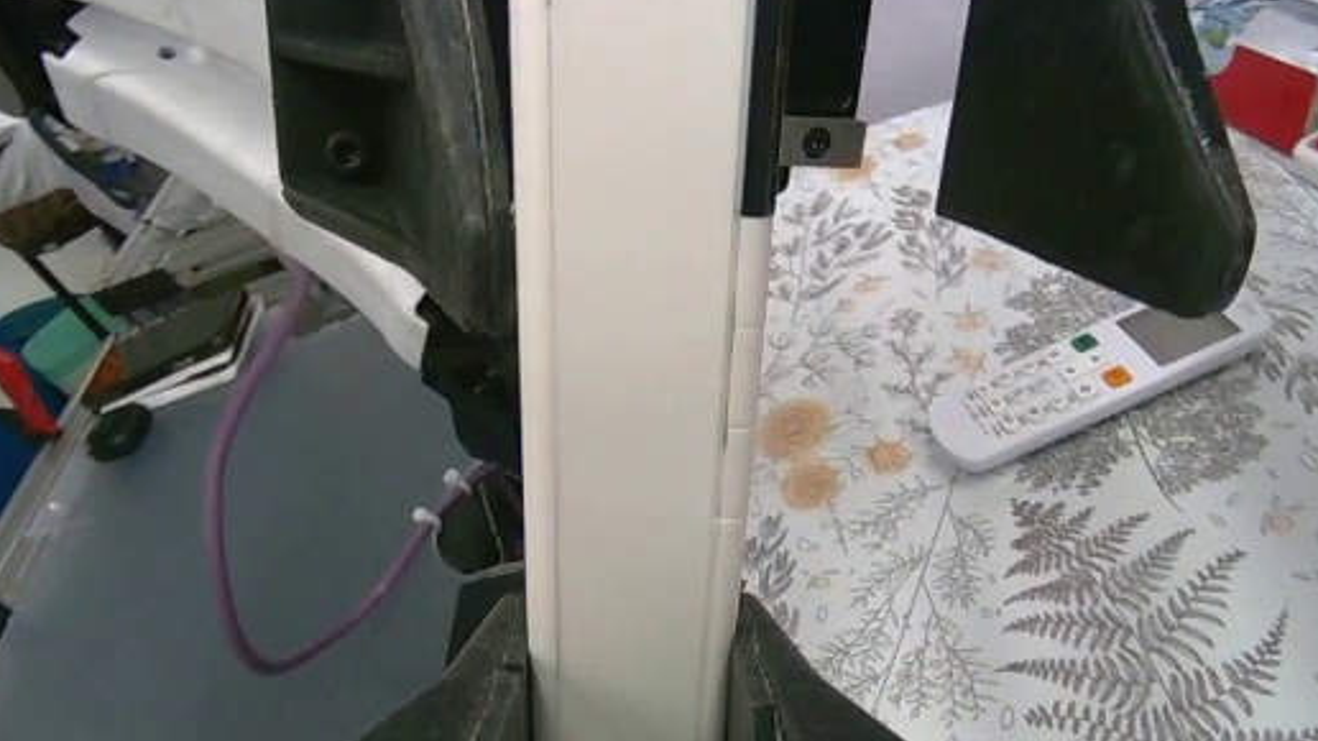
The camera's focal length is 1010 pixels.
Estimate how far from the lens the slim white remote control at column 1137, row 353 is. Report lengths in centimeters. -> Depth: 42.8 centimeters.
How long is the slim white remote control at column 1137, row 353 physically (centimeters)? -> It measures roughly 14.5 centimeters.
